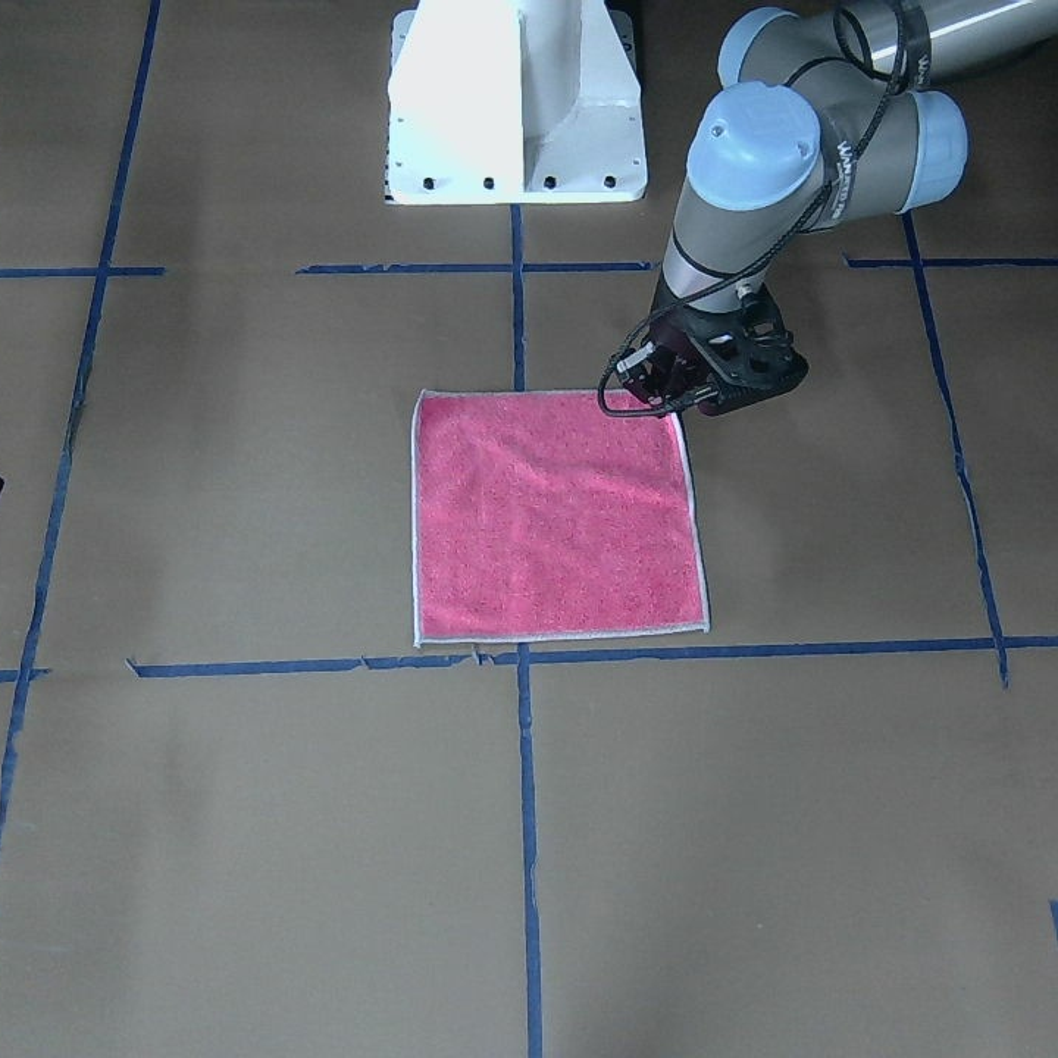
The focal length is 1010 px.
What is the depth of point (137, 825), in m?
0.77
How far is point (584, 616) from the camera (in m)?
0.84
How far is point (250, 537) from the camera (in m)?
0.87
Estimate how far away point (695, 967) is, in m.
0.74
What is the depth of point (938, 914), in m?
0.77
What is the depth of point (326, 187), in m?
1.02
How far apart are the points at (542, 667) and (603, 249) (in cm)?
43.8
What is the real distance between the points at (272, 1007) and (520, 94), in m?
0.81
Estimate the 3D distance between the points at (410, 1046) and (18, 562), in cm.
50.7
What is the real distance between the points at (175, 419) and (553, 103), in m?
0.48
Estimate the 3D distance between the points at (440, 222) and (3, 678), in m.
0.57
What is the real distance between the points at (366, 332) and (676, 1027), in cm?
65.3
